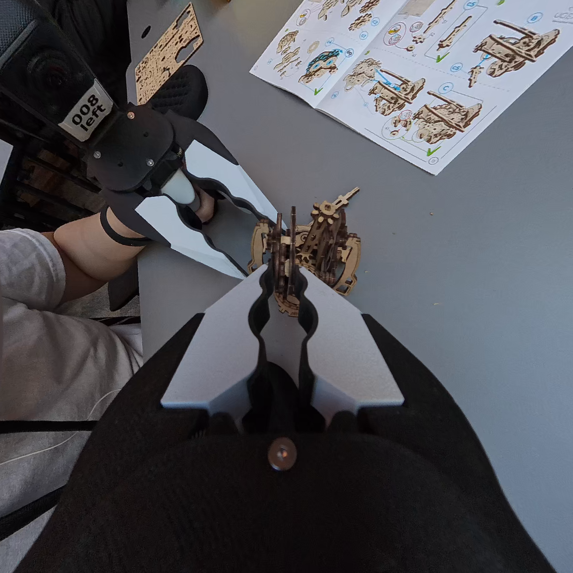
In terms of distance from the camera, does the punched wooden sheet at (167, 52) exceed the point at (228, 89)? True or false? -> True
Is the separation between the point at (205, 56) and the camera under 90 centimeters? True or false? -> True
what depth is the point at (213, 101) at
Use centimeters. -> 35.5 centimeters
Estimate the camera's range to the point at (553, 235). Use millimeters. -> 141 millimeters
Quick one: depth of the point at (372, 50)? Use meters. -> 0.231 meters
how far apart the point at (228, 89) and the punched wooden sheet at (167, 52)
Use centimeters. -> 27.1 centimeters
